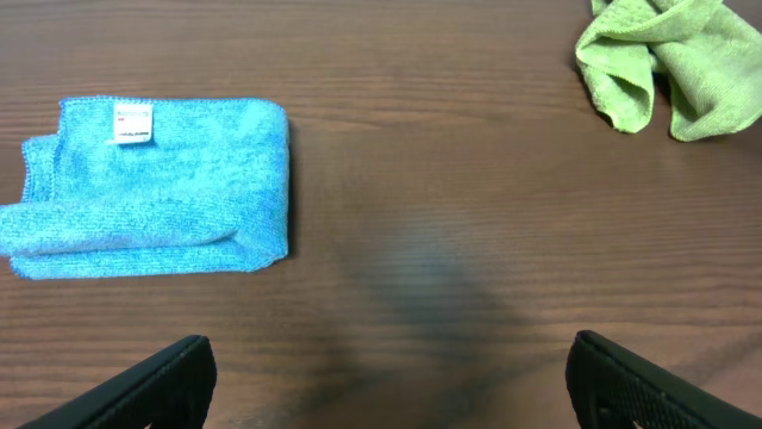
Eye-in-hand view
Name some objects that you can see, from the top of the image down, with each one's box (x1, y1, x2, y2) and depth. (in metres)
green cloth: [576, 0, 762, 141], 0.301 m
blue towel: [0, 97, 288, 279], 0.221 m

